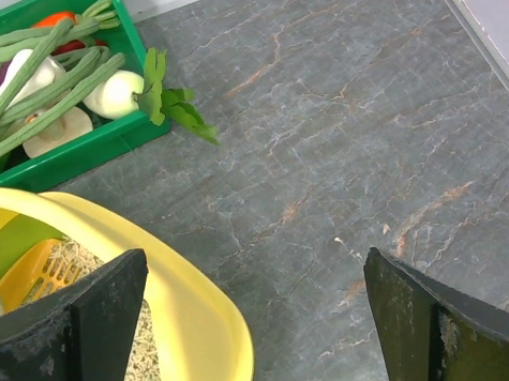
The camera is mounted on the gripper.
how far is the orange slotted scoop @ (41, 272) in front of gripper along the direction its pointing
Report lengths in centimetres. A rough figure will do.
12 centimetres.
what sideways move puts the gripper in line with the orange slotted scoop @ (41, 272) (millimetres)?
Left 193 millimetres.
